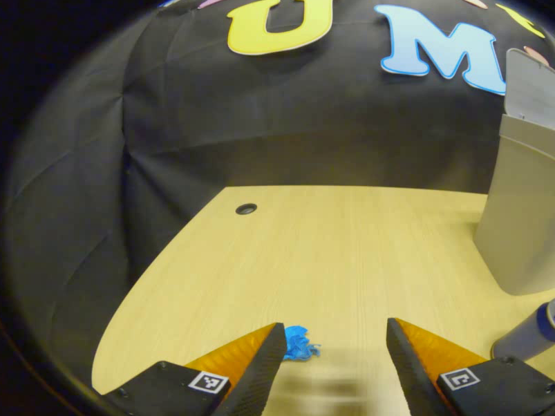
[INFO] the spot at (x=265, y=334) camera depth (cm): 12.1
[INFO] closer: the small blue crumpled paper at (x=300, y=343) or the wooden desktop at (x=334, y=251): small blue crumpled paper
[INFO] spatial distance the wooden desktop at (x=334, y=251) to the small blue crumpled paper at (x=300, y=343) (cm): 19.5
[INFO] the spot at (x=512, y=188) camera distance (cm): 19.8
[INFO] lens-to-spot at (x=222, y=266) distance (cm): 37.8
[INFO] the spot at (x=425, y=143) distance from viewpoint (cm): 47.7
[INFO] range to the spot at (x=352, y=179) (cm): 59.6
